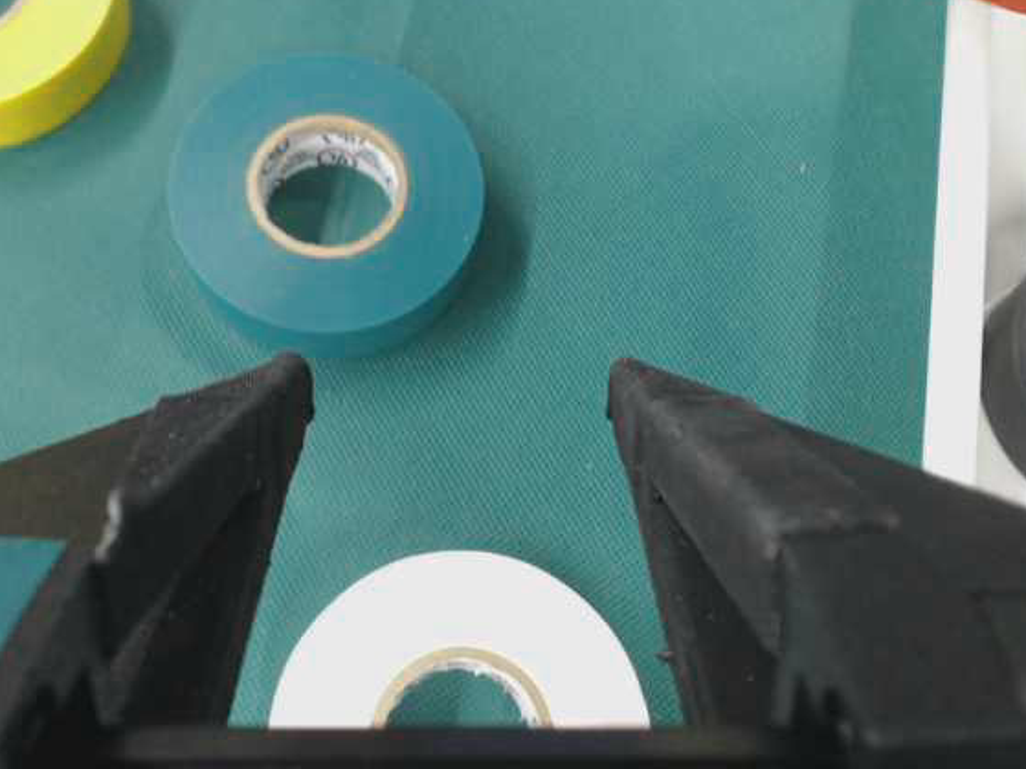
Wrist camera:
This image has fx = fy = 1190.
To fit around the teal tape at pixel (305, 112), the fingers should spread 7 centimeters.
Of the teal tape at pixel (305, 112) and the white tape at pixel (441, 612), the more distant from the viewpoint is the teal tape.
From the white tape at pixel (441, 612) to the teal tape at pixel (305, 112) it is 12 centimeters.
